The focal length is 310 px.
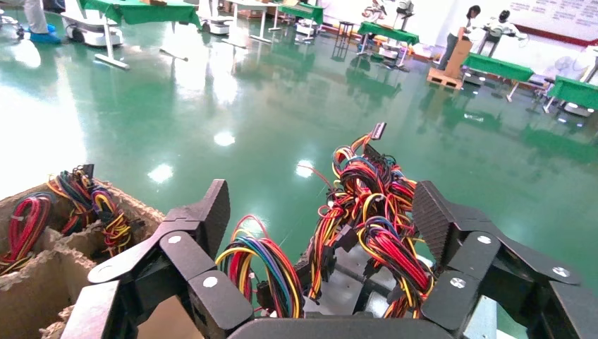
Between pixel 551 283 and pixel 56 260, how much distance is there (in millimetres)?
483

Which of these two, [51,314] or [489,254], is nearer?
[489,254]

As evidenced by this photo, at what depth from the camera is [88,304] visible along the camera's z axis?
7.5cm

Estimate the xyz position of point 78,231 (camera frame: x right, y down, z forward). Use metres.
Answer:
(-0.322, 0.084, 0.440)

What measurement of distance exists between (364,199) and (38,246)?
421 mm

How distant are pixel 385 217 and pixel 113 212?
349mm

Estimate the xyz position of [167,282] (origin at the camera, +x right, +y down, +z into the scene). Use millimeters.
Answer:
(-42, 34, 97)

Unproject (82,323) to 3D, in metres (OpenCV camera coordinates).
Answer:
(-0.050, 0.035, 0.070)

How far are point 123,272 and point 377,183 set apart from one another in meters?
0.22

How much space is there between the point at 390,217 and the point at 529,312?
0.17 m

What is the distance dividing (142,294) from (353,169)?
20.9 cm

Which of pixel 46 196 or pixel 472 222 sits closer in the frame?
pixel 472 222

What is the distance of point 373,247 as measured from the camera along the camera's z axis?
0.24m

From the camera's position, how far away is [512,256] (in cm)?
9.7

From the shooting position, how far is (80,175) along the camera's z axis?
42.7cm

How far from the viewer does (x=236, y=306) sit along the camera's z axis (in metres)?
0.07

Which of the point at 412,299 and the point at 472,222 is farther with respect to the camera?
the point at 412,299

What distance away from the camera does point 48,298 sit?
384 mm

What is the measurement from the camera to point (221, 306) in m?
0.07

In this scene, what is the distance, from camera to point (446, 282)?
8.0cm

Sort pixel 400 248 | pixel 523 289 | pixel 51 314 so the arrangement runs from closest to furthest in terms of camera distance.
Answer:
1. pixel 523 289
2. pixel 400 248
3. pixel 51 314

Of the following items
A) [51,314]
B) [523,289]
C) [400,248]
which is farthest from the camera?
[51,314]

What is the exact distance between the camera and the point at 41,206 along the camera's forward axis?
1.276 ft
